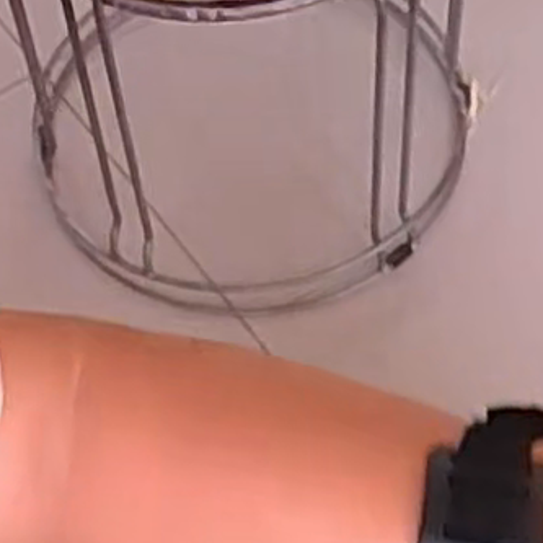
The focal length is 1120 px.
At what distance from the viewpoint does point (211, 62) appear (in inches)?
35.24

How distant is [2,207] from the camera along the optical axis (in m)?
0.90

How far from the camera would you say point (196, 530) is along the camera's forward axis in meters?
0.35

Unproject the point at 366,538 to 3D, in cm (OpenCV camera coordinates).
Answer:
(2.7, 7.7, 33.5)

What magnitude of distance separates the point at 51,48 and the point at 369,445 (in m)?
0.69

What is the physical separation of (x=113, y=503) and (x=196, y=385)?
4.3cm

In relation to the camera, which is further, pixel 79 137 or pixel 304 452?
pixel 79 137

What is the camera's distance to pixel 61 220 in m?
0.89

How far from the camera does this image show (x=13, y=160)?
0.89 meters

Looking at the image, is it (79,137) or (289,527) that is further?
(79,137)

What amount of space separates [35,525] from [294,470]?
0.275 feet

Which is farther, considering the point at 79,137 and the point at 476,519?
the point at 79,137

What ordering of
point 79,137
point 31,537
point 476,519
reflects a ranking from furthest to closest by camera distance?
point 79,137 > point 31,537 > point 476,519

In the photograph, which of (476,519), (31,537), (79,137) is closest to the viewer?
(476,519)

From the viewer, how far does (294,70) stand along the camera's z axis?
35.47 inches

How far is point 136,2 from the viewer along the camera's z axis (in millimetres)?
603

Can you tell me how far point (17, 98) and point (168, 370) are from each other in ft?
1.88

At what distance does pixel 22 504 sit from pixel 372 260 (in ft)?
1.73

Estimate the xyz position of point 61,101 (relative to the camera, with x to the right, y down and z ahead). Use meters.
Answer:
(-0.175, -0.141, 0.917)

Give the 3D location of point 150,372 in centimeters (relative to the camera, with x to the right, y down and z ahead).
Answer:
(-3.8, 3.2, 35.5)

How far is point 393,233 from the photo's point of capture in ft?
2.76

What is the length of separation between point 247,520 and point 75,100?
63.9 cm

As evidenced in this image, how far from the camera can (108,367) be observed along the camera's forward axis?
354 mm
